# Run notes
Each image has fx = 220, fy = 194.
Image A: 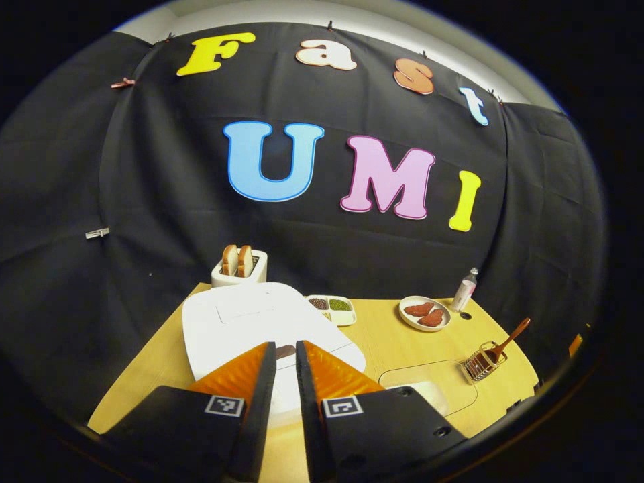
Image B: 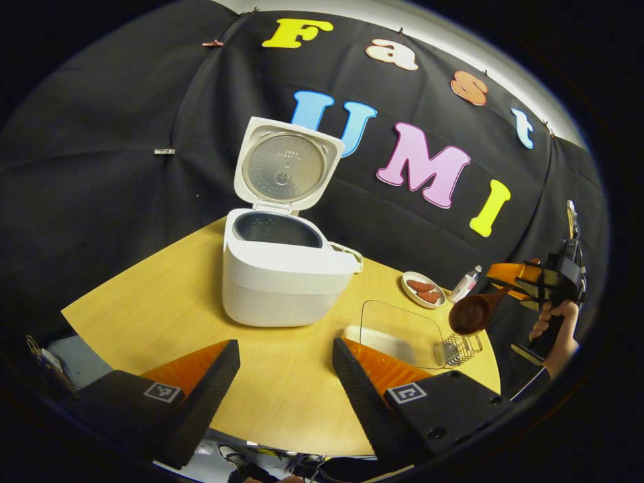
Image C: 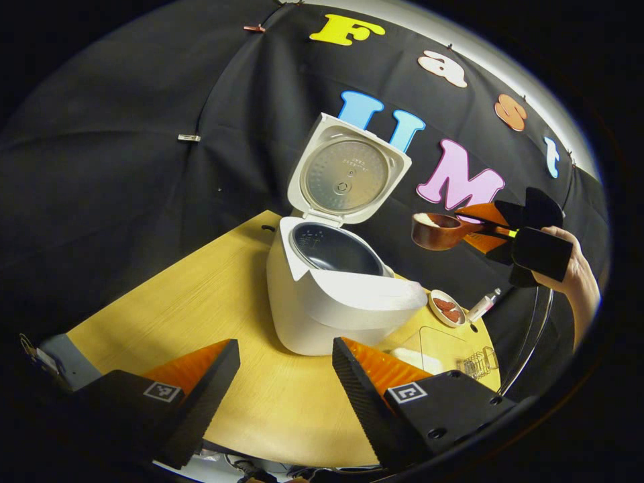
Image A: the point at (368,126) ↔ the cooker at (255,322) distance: 72.4 cm
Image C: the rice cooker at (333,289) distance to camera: 24.9 cm
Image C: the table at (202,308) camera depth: 32.6 cm
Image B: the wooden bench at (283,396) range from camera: 26.0 cm
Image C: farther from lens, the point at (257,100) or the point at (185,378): the point at (257,100)
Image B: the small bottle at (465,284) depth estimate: 69.5 cm
